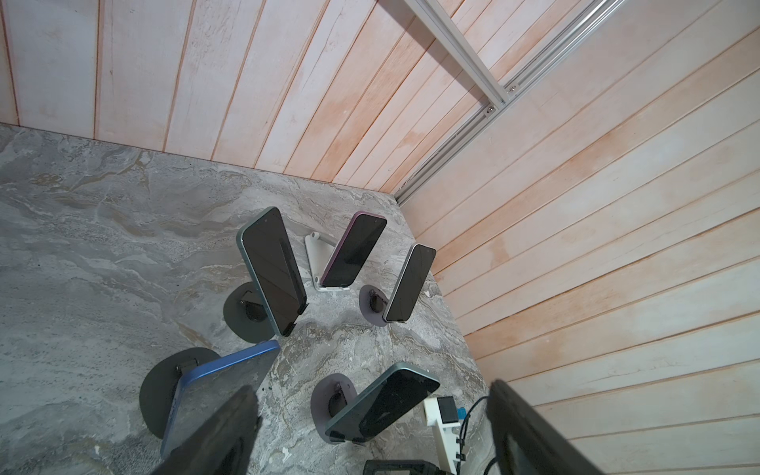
Prompt: First claim: the dark-edged phone seen at column 365, row 228 is closer to the camera than the blue-edged phone seen at column 207, row 384. Second claim: the blue-edged phone seen at column 207, row 384 is closer to the camera than the dark-edged phone seen at column 365, row 228. Which should be accepted, the first claim or the second claim?
Response: the second claim

Prompt: If a point cloud filter discards everything beyond a cutoff distance, which of the dark-edged phone seen at column 365, row 228 or the blue-edged phone seen at column 207, row 384 could survive while the other is cut?
Response: the blue-edged phone

Prompt: If this photo were turned upside down, would the blue-edged phone seen at column 207, row 384 show up to the right or left of the dark-edged phone seen at column 365, row 228?
Response: right

Prompt: Measuring sideways from the part-hidden dark stand seen at column 159, row 383, which edge of the frame, right or left, could a ruler reach only in the longest distance?
Response: right

